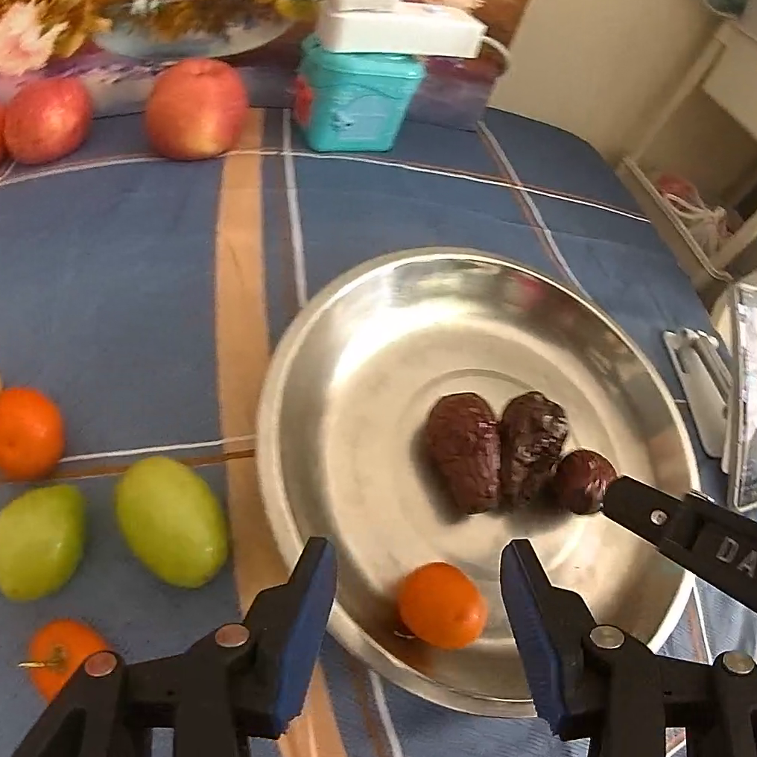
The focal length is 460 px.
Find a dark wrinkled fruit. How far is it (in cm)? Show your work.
Position in the image: (462, 426)
Endpoints: (455, 394), (473, 513)
Size in pixels = √((473 - 455)² + (513 - 394)²) = 120 px
Real size ≈ 5.2 cm
Distance from the camera = focal length × real size / size in pixels = 460 × 5.2 / 120 = 19.9 cm
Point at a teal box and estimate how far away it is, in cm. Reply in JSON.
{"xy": [350, 97], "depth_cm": 25.2}
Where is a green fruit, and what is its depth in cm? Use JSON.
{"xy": [168, 514], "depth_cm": 13.7}
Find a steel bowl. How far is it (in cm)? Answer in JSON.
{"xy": [416, 325], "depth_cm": 23.8}
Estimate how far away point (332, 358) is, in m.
0.203
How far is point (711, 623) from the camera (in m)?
0.223
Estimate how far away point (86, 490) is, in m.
0.155
